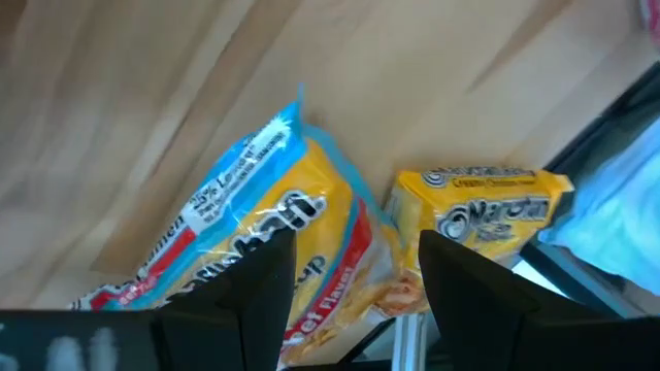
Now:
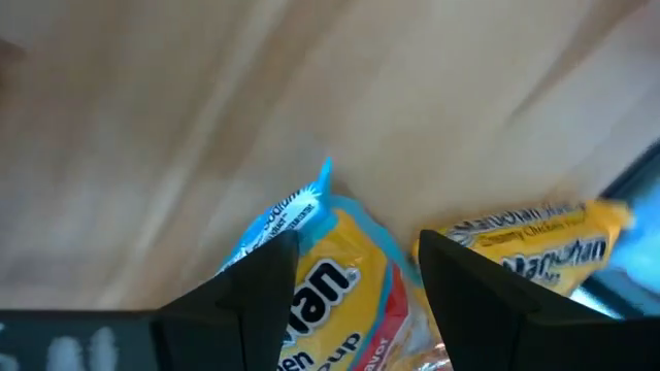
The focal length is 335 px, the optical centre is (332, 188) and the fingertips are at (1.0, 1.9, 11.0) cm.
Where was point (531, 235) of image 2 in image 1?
[492, 186]
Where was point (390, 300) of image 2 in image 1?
[355, 231]
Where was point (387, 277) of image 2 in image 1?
[353, 211]
